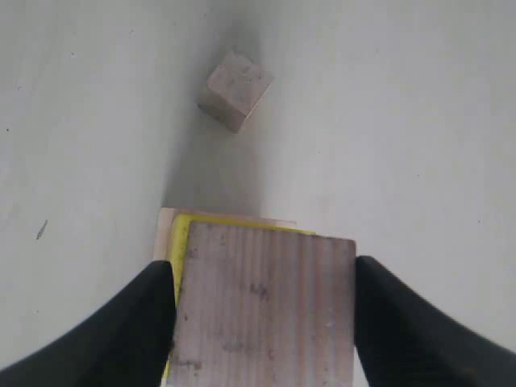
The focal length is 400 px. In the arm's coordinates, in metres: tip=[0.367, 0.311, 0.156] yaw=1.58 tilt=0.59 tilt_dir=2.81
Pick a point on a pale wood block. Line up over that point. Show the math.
Pale wood block: at (266, 310)
Going straight down, the gripper lands at: (262, 290)
Error right in the picture ≈ -0.003 m
Error up in the picture ≈ -0.004 m
Picture right, in the arm's axes = (cos(yaw), sin(yaw)) = (cos(1.58), sin(1.58)) = (-0.009, 1.000)
Picture up, in the arm's axes = (-sin(yaw), cos(yaw)) = (-1.000, -0.009)
Move = error right × picture right + error up × picture up = -0.003 × (-0.009, 1.000) + (-0.004) × (-1.000, -0.009) = (0.004, -0.003) m
Target = tip + move = (0.367, 0.311) + (0.004, -0.003) = (0.371, 0.308) m
Distance to move = √(0.004² + (-0.003)²) = 0.005 m
Already lined up (within 0.02 m)? 0.005 < 0.02, so yes
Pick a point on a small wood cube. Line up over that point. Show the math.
Small wood cube: at (231, 93)
Going straight down, the gripper lands at: (262, 290)
Error right in the picture ≈ 0.014 m (measured parallel to the ground, though from here the point appears left of the landing spot)
Error up in the picture ≈ 0.127 m
Picture right, in the arm's axes = (cos(yaw), sin(yaw)) = (cos(1.58), sin(1.58)) = (-0.009, 1.000)
Picture up, in the arm's axes = (-sin(yaw), cos(yaw)) = (-1.000, -0.009)
Move = error right × picture right + error up × picture up = 0.014 × (-0.009, 1.000) + 0.127 × (-1.000, -0.009) = (-0.127, 0.013) m
Target = tip + move = (0.367, 0.311) + (-0.127, 0.013) = (0.240, 0.324) m
Distance to move = √((-0.127)² + 0.013²) = 0.128 m
Already lined up (within 0.02 m)? 0.128 ≥ 0.02, so no
